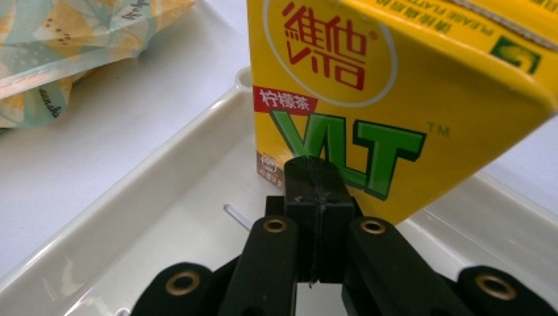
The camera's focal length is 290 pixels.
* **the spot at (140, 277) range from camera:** 0.131m
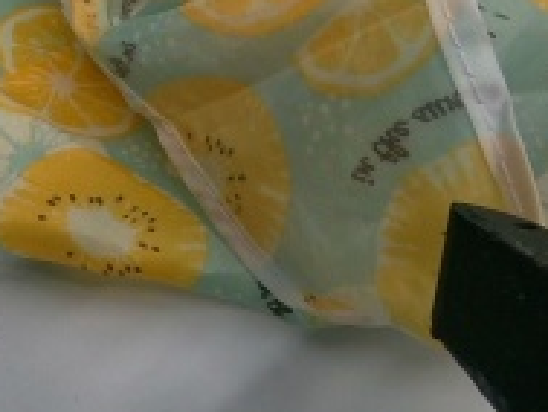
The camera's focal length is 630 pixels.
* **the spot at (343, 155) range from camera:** 0.124m
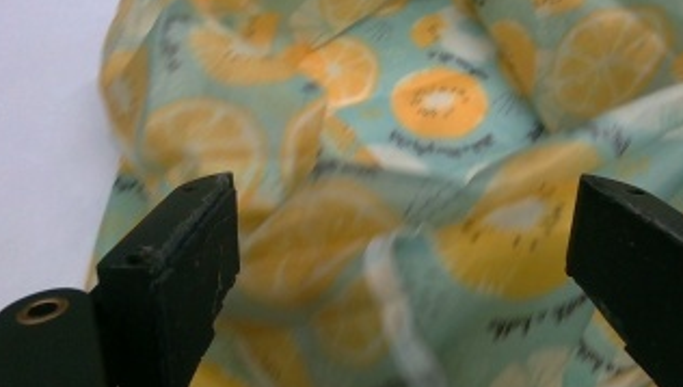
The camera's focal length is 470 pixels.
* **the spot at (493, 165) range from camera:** 0.133m
